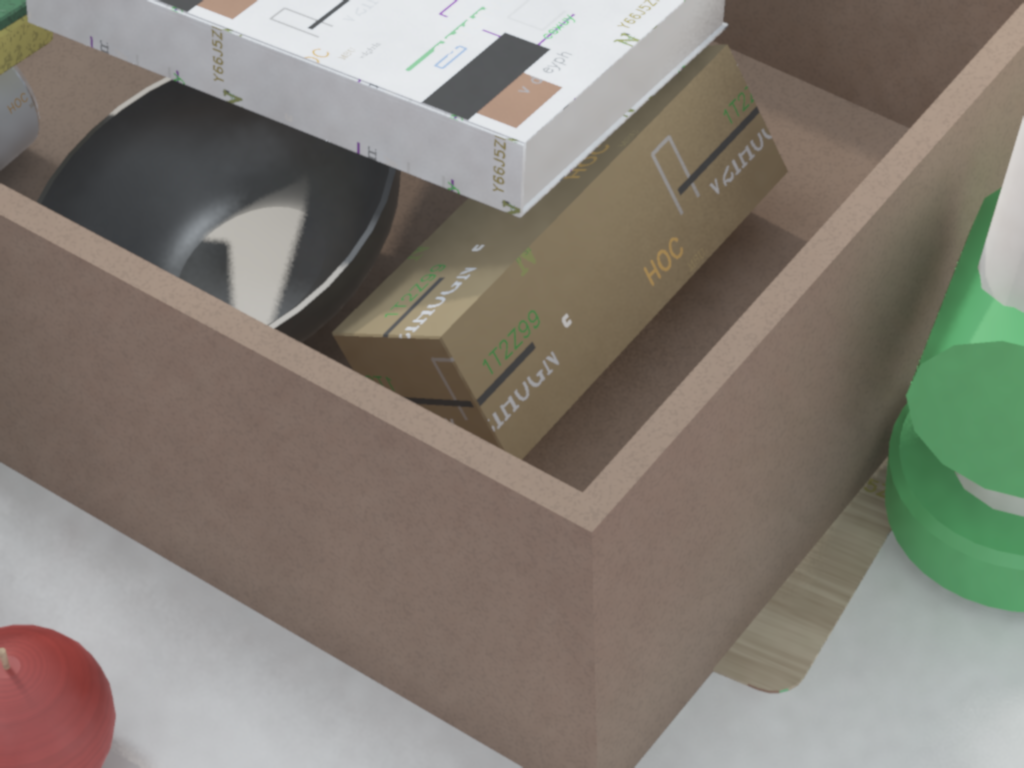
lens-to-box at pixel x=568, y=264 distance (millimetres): 1202
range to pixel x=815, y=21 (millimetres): 1349
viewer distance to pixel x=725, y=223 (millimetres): 1266
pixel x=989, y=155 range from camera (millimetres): 1168
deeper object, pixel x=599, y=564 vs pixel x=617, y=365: pixel x=617, y=365
